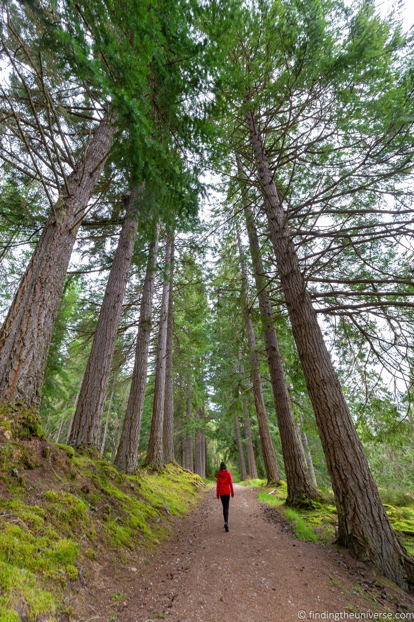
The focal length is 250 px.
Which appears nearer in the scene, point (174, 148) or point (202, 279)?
point (174, 148)

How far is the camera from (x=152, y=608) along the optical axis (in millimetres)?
2502

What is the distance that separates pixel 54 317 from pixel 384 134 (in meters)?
6.54

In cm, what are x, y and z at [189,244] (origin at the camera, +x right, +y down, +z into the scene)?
(-65, -242, 914)

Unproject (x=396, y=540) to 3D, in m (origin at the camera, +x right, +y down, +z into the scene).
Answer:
(2.45, 2.97, 3.24)

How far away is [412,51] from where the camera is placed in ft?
15.2

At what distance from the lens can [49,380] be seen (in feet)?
26.8

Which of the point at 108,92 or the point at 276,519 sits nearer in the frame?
the point at 108,92

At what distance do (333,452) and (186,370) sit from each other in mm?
10235

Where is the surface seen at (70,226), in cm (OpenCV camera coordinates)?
(-252, -156, 461)

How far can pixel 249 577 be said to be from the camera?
3.09 meters

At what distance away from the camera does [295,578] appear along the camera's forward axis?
2.99m

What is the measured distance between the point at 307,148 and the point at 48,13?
17.9 ft

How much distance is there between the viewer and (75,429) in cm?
505

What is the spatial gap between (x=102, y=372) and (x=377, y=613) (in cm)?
533

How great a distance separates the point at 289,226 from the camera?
19.8ft

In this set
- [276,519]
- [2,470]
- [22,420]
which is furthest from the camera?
[276,519]

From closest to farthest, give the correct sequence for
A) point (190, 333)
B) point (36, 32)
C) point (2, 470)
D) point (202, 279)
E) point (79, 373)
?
point (2, 470)
point (36, 32)
point (202, 279)
point (190, 333)
point (79, 373)

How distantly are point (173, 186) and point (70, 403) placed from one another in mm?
22130

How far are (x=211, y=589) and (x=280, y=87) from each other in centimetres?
830

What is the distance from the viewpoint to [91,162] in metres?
5.36

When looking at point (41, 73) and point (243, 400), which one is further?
point (243, 400)

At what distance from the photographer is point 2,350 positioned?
11.2 feet
